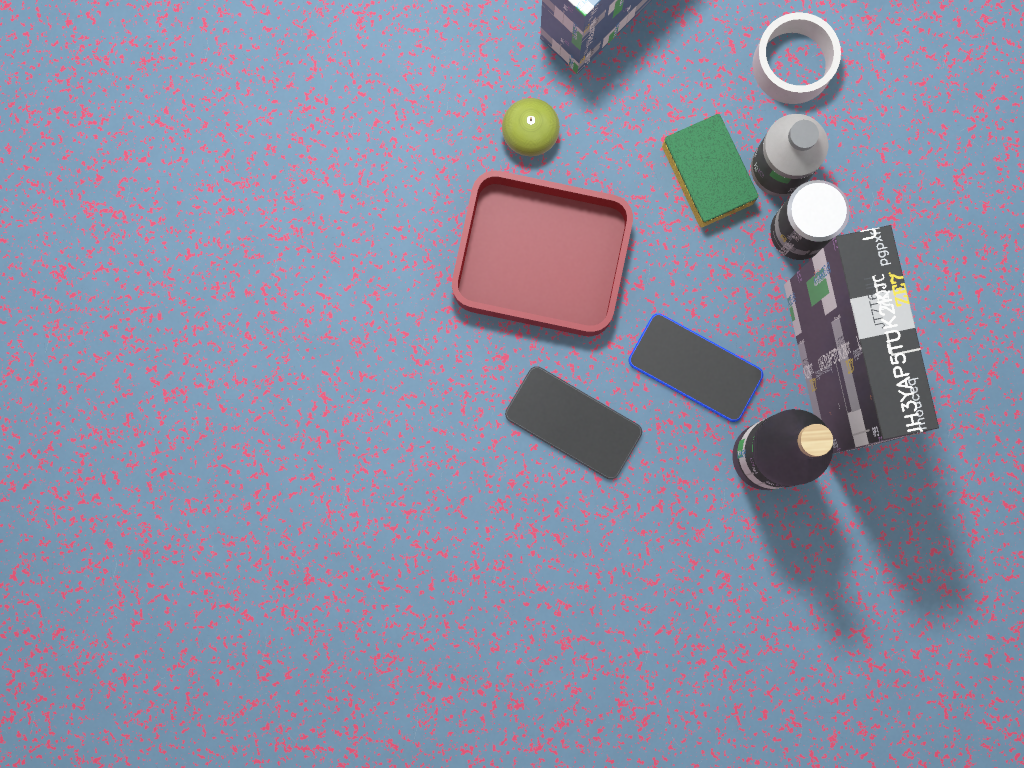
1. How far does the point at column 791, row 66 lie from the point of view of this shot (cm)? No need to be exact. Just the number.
182
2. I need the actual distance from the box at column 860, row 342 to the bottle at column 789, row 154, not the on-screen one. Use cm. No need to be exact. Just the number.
28
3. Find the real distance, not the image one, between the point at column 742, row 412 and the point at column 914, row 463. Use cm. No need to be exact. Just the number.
20
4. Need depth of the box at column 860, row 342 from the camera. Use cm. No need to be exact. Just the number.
150
